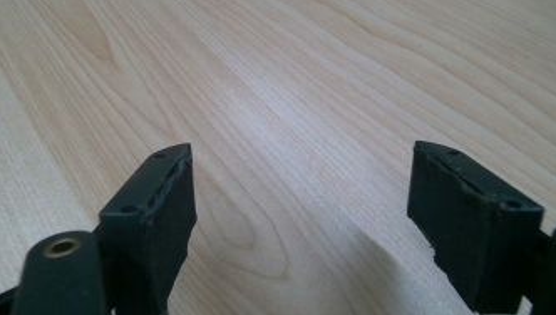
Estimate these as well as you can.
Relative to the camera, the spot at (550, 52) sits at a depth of 7 in.
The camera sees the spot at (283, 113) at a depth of 6 in.
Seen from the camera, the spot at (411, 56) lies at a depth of 7 in.
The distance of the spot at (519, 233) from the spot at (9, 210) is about 6 in.
